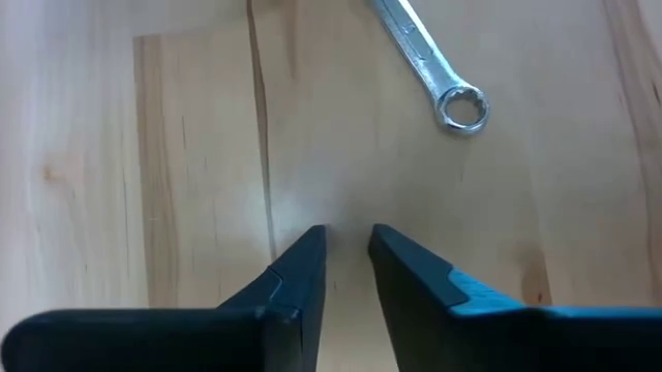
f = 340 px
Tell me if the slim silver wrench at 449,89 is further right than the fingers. yes
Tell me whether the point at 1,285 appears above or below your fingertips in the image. The point at 1,285 appears below the fingertips in the image.
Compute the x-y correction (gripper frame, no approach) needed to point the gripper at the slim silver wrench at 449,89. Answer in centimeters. The sideways and vertical offset from the gripper's axis to the slim silver wrench at 449,89 is 2.9 centimeters right and 4.6 centimeters up.
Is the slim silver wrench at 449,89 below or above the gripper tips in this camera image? The slim silver wrench at 449,89 appears above the gripper tips in the camera image.
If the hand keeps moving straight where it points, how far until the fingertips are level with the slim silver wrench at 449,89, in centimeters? The approach depth from the fingertips to the slim silver wrench at 449,89 is about 2.1 centimeters.
